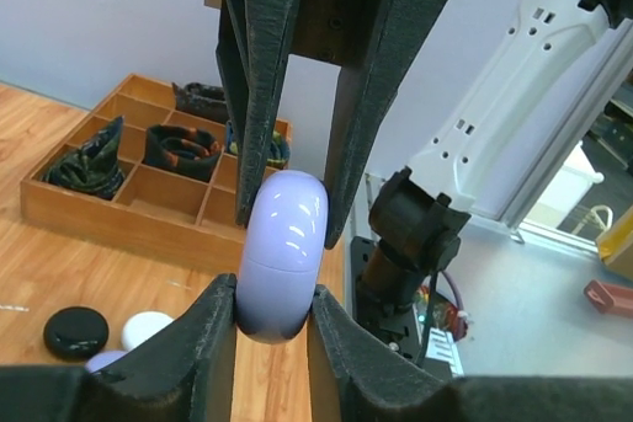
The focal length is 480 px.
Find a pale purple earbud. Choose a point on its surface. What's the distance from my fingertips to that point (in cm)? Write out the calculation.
Where the fingertips would meet: pixel (271, 289), depth ≈ 14.9 cm
Pale purple earbud: pixel (283, 246), depth ≈ 11.6 cm
Forward = object depth − fingertip depth = 11.6 − 14.9 = -3.3 cm
Right of the fingertips ≈ 0.3 cm
Down from the fingertips ≈ -1.4 cm
Total distance = √(forward² + right² + down²) = √((-3.3)² + 0.3² + (-1.4)²) = 3.6 cm
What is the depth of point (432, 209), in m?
0.448
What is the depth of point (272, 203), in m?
0.121
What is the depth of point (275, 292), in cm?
11.6
